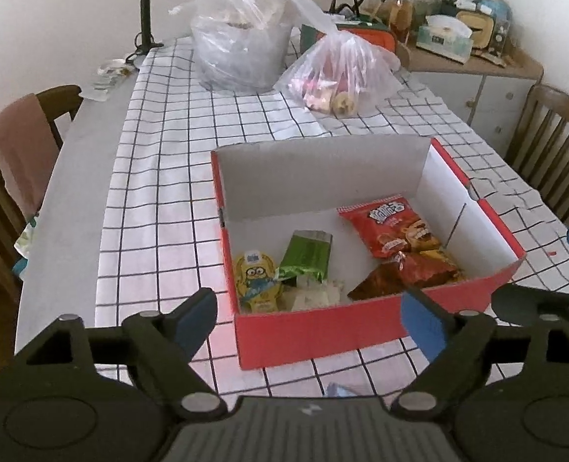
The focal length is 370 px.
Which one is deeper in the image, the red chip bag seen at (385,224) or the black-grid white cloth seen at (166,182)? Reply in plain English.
Comparing how far the black-grid white cloth seen at (166,182) and the red chip bag seen at (385,224) are from the camera, the farther is the black-grid white cloth.

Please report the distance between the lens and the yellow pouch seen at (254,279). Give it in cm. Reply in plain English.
The range from the camera to the yellow pouch seen at (254,279) is 39.2cm.

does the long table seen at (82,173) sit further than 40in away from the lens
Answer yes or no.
No

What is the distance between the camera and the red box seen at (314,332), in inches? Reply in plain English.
The distance between the lens and the red box seen at (314,332) is 11.3in.

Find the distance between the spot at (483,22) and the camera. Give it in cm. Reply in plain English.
Relative to the camera, the spot at (483,22) sits at a depth of 94.9cm.

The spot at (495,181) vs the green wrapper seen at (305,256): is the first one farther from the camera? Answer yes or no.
Yes

